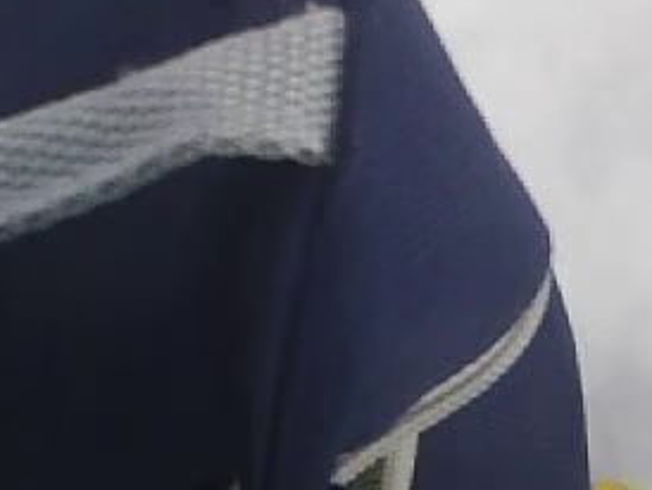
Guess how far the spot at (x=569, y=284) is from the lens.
I'd say 474 mm.
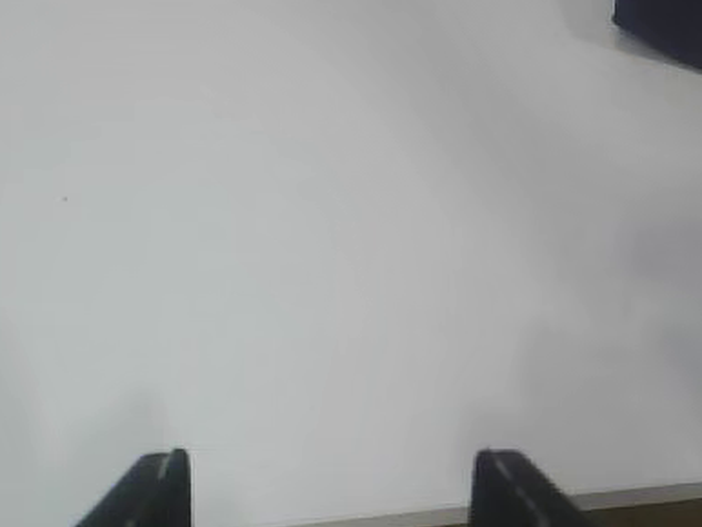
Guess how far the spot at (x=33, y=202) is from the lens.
I'd say 400 mm.
